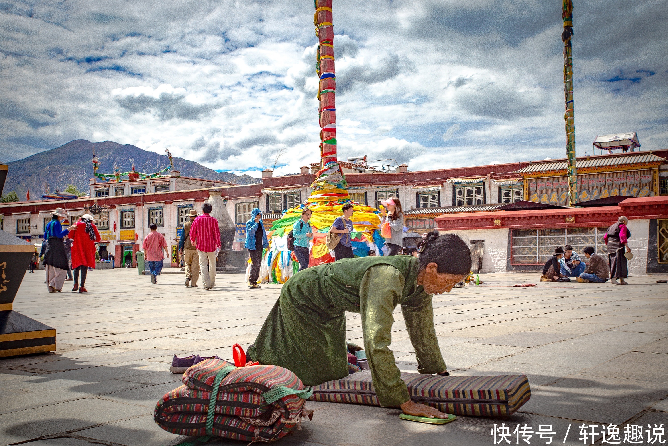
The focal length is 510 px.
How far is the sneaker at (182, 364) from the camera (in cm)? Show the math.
Opposite edges: (170, 370), (195, 356)
Physical size parallel to the image plane ≈ 16.8 cm
Size in pixels = √((195 − 170)² + (370 − 356)²) = 29 px
Depth = focal length × physical size / size in pixels = 510 × 16.8 / 29 = 295.4 cm
